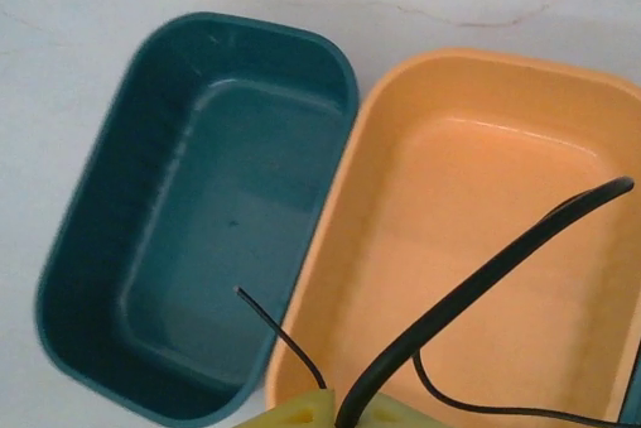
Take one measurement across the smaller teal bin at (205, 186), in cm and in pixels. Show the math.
Actual size ~ 24.1 cm
Edges: (123, 404), (261, 22)
Size in the image = sqrt((261 - 123)**2 + (404 - 22)**2) = 406 px
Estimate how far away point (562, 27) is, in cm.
32.2
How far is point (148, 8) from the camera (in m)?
0.41
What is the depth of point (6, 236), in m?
0.41
